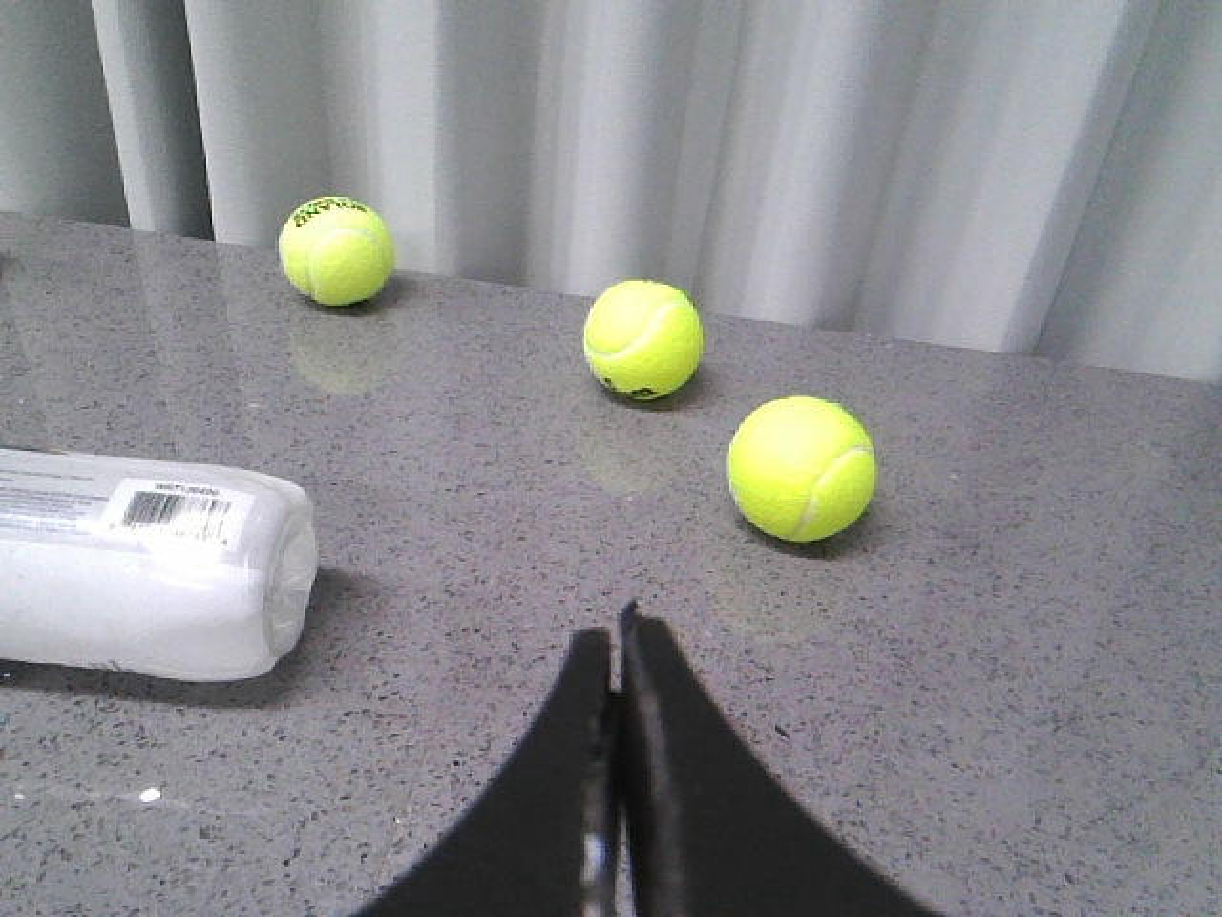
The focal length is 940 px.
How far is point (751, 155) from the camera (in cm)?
61.8
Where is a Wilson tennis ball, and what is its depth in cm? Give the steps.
Pixel: (642, 325)
Edges: (585, 339), (703, 339)
Span in the image = 703 - 585 = 118 px
Real span: about 6.6 cm
Distance = focal length * real span / span in the image = 940 * 6.6 / 118 = 52.6 cm
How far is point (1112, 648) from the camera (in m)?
0.398
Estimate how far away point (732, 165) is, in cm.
62.7
